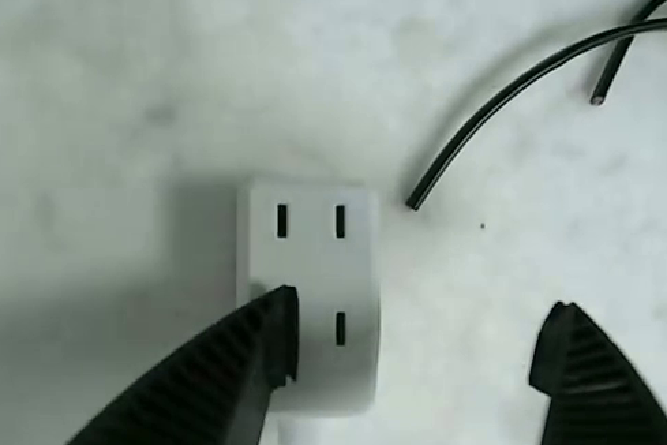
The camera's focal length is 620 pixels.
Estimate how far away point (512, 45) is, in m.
0.18
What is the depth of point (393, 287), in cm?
15.6
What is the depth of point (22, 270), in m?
0.13
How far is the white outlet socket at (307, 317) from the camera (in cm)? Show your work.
True size ≈ 5.1 cm
Edge pixels: (307, 183), (307, 415)
Apparent size = 415 - 183 = 232 px
Depth = focal length · true size / apparent size = 620 · 5.1 / 232 = 13.6 cm
